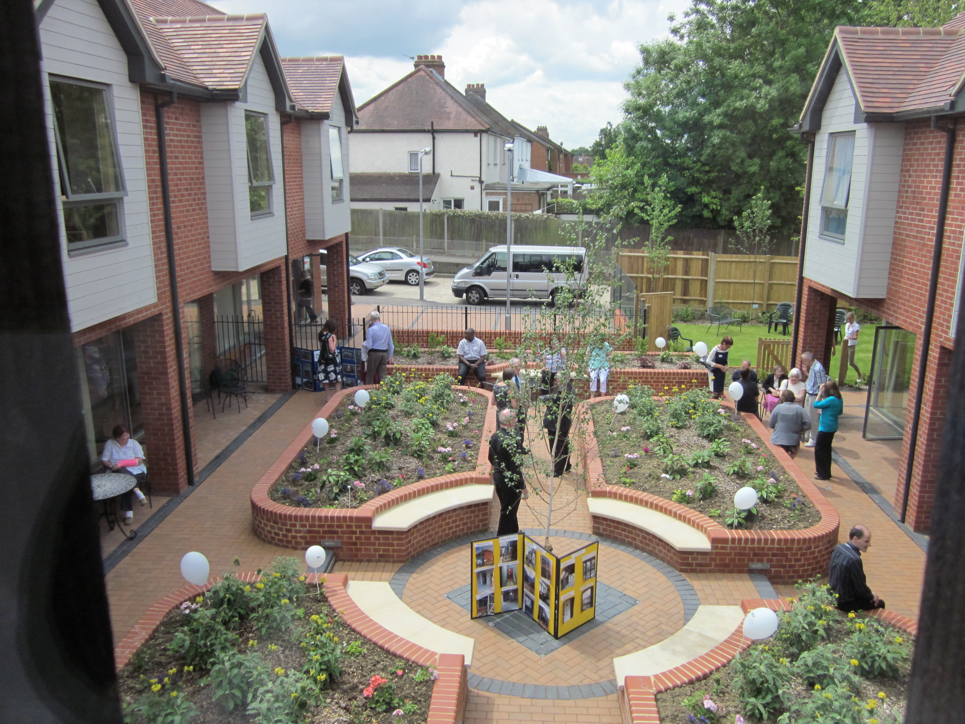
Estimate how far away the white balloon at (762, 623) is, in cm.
587.9
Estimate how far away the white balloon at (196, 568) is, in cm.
623.8
